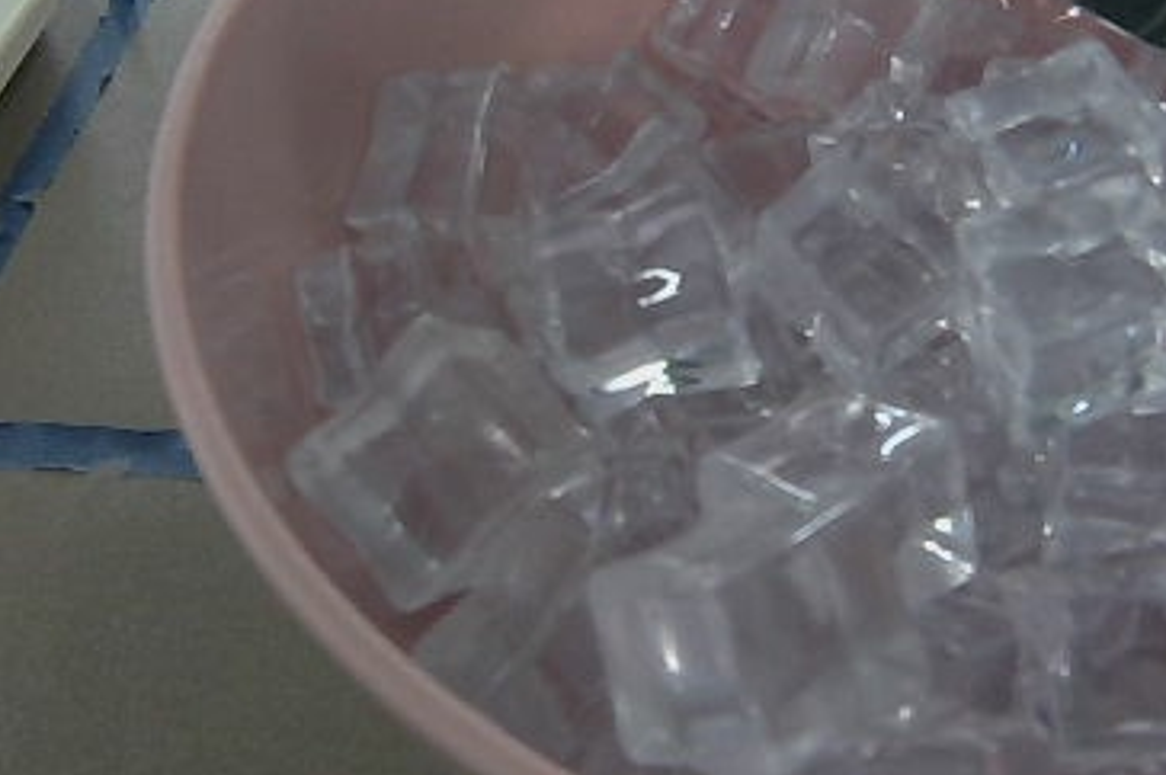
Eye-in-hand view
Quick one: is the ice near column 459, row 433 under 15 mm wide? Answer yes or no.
No.
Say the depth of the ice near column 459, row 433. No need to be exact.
About 0.17 m.
